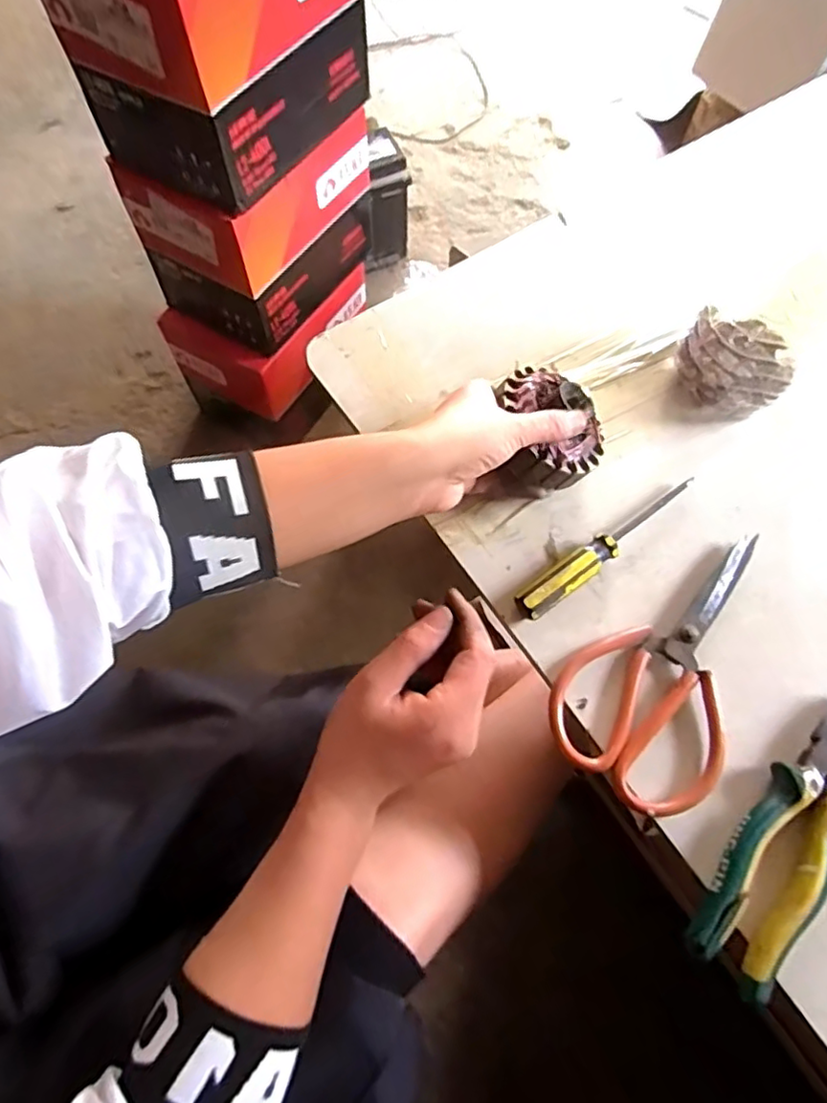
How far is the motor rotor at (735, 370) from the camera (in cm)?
48.5
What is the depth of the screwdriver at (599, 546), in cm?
43.7
